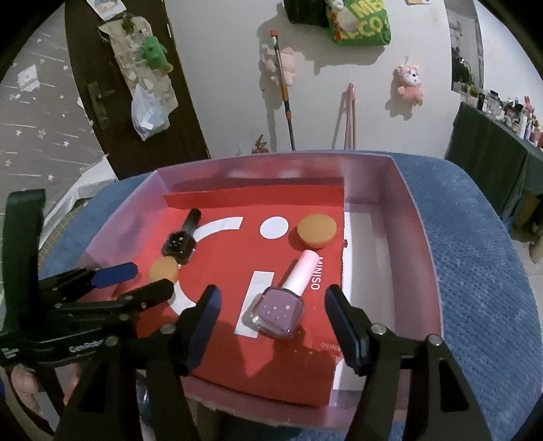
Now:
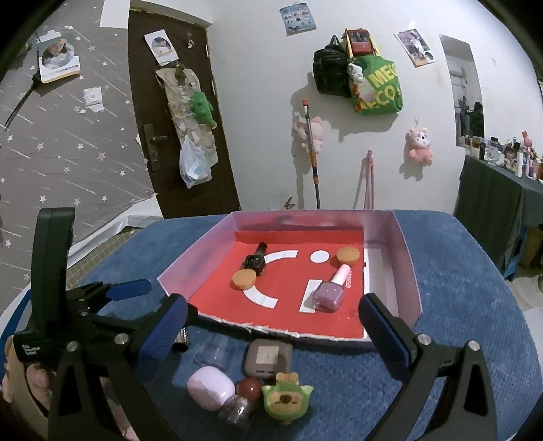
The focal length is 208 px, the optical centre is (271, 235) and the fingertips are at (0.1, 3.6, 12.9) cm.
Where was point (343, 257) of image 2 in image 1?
[310, 237]
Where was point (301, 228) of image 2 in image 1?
[252, 183]
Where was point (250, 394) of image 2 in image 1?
out of view
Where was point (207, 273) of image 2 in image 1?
[135, 253]
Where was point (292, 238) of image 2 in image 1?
[237, 198]
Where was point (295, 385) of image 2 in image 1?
out of view
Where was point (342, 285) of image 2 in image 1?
[303, 292]
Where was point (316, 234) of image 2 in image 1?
[272, 191]
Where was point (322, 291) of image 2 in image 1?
[267, 308]
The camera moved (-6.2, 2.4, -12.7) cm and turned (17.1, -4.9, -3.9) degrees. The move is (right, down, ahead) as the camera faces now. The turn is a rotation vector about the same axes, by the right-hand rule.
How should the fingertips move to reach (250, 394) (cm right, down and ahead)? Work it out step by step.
Same point in image 1: out of view, so can't triangulate
Depth ≈ 15.3 cm
Right of the camera ≈ -2.0 cm
Down from the camera ≈ 14.9 cm
From the fingertips = (right, down, depth) − fingertips = (-2.0, 14.9, 15.3) − (0.1, 3.6, 12.9) = (-2.1, 11.3, 2.4) cm
Would closing now pinch that exact spot? no
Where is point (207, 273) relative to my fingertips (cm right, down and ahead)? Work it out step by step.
Same point in image 1: (135, 253)
Lens distortion: too large to triangulate
Depth ≈ 35.1 cm
Right of the camera ≈ -11.4 cm
Down from the camera ≈ 6.7 cm
From the fingertips = (right, down, depth) − fingertips = (-11.4, 6.7, 35.1) − (0.1, 3.6, 12.9) = (-11.5, 3.1, 22.2) cm
Would closing now pinch that exact spot? no
